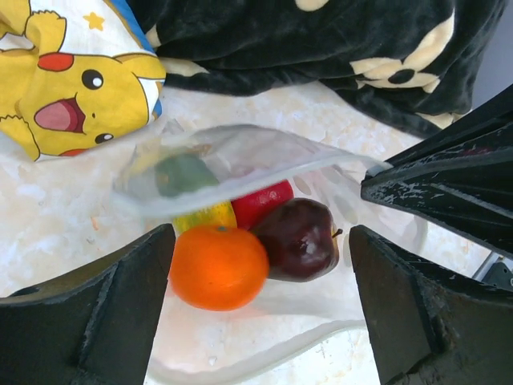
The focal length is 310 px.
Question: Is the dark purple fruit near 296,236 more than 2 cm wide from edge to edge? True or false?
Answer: True.

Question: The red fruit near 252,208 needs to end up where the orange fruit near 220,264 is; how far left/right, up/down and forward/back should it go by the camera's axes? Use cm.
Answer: Left 2.0 cm / down 3.5 cm / back 7.8 cm.

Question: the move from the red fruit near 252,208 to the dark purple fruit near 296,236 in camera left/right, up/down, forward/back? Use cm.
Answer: Right 3.6 cm / down 2.0 cm / back 4.9 cm.

